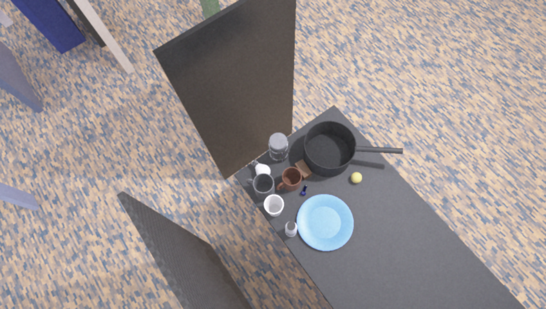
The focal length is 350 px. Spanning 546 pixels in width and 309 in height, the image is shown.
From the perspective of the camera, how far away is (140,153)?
7.743 feet

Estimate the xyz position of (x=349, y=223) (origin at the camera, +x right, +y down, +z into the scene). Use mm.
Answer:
(289, 260, 1316)

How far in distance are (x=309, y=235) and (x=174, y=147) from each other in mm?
1377

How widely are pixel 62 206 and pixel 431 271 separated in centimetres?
217.2

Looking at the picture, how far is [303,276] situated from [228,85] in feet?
4.001

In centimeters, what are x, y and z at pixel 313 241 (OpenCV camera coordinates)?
(15.3, 32.6, 129.6)

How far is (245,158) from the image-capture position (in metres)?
2.200

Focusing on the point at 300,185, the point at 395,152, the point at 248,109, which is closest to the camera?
the point at 395,152

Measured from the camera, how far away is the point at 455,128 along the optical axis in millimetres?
2341

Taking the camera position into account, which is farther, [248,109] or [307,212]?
[248,109]

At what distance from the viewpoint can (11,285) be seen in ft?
6.809

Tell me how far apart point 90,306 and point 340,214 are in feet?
5.328

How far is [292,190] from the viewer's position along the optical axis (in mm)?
1369

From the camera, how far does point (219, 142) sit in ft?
5.906

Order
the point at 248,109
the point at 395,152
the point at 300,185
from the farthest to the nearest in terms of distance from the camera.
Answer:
the point at 248,109 → the point at 300,185 → the point at 395,152

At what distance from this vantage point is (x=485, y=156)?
2259mm

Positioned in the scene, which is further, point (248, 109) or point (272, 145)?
point (248, 109)

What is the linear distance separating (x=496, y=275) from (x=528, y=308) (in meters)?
0.217

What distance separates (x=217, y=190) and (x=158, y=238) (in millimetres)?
1227

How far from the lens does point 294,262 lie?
2063 millimetres

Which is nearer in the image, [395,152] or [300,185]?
[395,152]

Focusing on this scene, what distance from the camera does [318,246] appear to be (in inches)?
50.66

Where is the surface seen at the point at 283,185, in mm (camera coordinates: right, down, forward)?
(42, 123, 1367)
